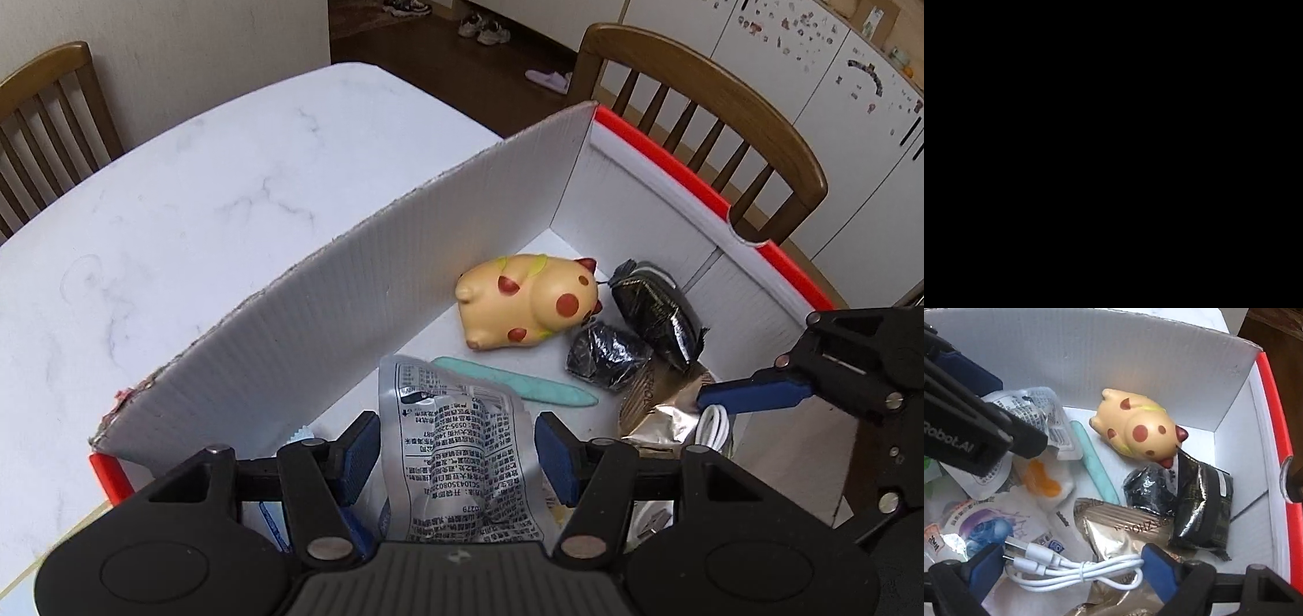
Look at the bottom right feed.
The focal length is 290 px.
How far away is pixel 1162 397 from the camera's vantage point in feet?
0.808

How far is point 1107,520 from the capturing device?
0.177 m

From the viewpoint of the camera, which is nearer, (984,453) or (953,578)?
(953,578)

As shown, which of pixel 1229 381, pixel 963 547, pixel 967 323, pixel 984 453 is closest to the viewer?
pixel 984 453

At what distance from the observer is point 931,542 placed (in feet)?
0.479

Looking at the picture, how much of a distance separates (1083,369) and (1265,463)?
0.154m

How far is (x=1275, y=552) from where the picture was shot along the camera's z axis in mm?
136

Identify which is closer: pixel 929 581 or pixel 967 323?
pixel 929 581

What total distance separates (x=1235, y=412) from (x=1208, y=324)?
0.224m

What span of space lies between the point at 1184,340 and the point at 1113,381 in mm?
70

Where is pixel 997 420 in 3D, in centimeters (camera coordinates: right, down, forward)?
(-4.8, -1.8, 11.7)

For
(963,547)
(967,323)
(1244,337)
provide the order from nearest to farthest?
1. (963,547)
2. (967,323)
3. (1244,337)

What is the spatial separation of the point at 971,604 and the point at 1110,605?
0.362 feet

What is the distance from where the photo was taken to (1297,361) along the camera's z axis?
1696 millimetres

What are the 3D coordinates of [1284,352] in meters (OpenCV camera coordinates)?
(1.222, -0.771, 1.718)

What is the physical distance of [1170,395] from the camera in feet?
0.798

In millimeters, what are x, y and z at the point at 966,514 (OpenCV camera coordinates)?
(-85, 30, 154)

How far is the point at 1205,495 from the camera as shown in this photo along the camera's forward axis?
18.1 cm

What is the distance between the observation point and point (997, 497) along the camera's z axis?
0.163 m

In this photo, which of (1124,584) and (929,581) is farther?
(1124,584)

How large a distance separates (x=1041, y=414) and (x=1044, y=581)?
0.352 ft

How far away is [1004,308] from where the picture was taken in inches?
7.16

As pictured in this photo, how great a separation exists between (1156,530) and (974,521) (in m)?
0.111
